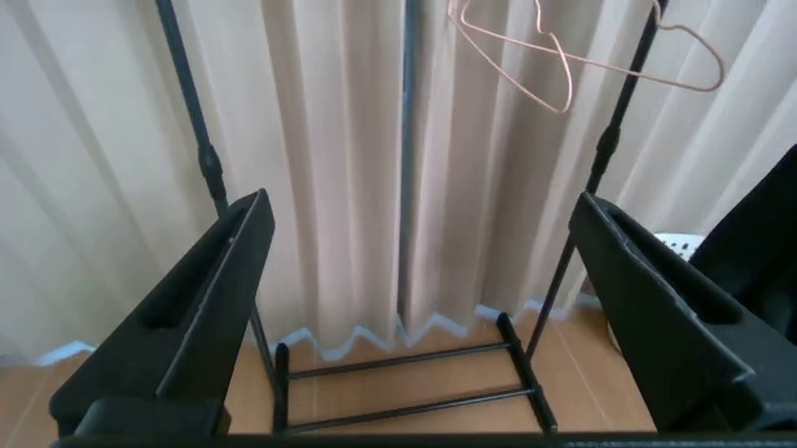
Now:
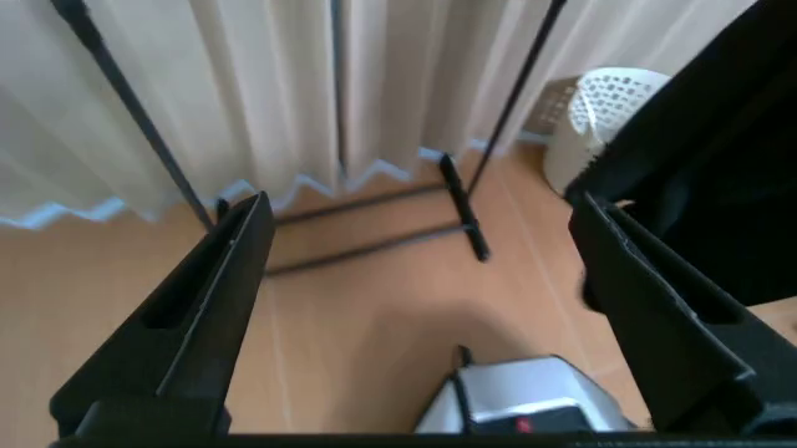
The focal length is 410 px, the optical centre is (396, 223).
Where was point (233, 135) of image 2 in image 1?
[304, 283]
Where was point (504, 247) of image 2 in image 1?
[571, 416]
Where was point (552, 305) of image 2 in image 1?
out of view
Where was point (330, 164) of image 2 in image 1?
[389, 317]
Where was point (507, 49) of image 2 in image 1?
[558, 215]
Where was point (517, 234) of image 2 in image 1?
[587, 403]
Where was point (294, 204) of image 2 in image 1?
[350, 356]
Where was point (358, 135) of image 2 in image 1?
[417, 288]
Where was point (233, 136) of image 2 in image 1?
[304, 284]
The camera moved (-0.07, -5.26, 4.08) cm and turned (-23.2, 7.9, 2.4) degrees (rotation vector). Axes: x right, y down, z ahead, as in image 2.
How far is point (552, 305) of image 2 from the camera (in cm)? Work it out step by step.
In image 1: out of view, so can't triangulate
Depth: about 125.1 cm
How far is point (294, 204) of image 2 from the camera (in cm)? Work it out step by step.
In image 1: (350, 356)
Lens distortion: small
Without the rotation = (350, 356) rotated by (23.2, -7.9, -2.4) degrees = (296, 189)
Parallax in y = 189 - 204 = -15 px
Pixels from centre = 189 - 223 = -34 px
Depth = (focal length * move down - pixels from centre * move ahead) / parallax = (410 * (-5.26) - (-34) * 4.08) / (-15) = (-2156.6 - (-138.72)) / (-15) = -2017.88 / (-15) = 134.5 cm
